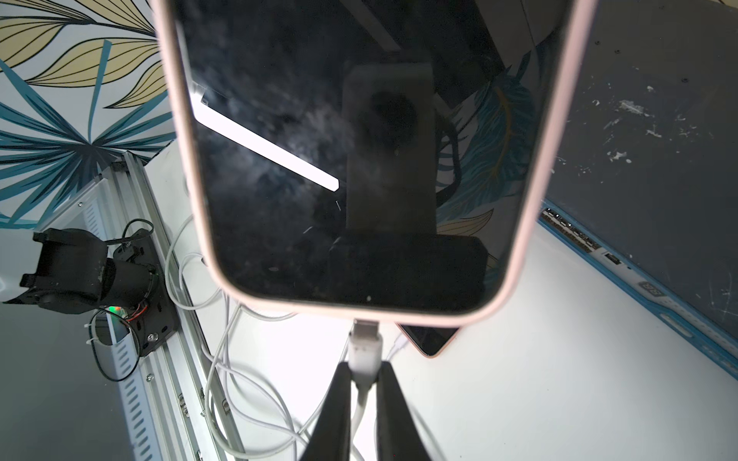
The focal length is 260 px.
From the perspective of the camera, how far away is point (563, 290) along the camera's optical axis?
277mm

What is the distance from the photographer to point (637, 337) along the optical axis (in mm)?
250

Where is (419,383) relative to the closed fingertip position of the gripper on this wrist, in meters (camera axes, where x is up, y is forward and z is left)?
(-0.110, 0.190, -0.061)

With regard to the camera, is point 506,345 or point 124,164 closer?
point 506,345

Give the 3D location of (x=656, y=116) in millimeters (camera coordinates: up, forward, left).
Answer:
(105, 265, -301)

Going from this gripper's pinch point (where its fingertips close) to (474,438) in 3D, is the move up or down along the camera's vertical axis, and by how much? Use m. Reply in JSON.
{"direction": "down", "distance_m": 0.146}

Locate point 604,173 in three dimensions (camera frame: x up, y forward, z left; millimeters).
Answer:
(50, 261, -244)

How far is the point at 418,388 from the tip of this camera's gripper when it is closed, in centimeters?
22.9

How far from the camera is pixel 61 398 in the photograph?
39.9 cm

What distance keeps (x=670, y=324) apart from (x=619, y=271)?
60 mm

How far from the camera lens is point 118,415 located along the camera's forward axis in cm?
36.6

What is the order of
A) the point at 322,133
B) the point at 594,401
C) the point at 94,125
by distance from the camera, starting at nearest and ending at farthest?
the point at 322,133 → the point at 594,401 → the point at 94,125

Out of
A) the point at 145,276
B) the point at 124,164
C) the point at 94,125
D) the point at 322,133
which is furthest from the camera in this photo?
the point at 124,164

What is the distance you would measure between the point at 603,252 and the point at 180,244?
22.66 inches

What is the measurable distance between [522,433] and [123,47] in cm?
76.9

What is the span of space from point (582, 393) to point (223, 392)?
40.9 cm

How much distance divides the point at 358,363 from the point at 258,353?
12.40 inches

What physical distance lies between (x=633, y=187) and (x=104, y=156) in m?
0.862

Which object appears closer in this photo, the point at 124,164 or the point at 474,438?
the point at 474,438

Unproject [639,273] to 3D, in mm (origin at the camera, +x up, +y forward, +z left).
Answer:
(-39, 233, -249)

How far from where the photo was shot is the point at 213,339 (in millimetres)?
368

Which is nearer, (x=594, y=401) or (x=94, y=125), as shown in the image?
(x=594, y=401)

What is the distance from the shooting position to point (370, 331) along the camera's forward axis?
0.277ft

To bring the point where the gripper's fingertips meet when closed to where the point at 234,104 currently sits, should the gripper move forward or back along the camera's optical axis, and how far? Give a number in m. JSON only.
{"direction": "back", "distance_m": 0.037}

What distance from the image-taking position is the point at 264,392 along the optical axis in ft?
1.042

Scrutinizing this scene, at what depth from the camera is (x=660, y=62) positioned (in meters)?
0.280

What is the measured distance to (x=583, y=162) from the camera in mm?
270
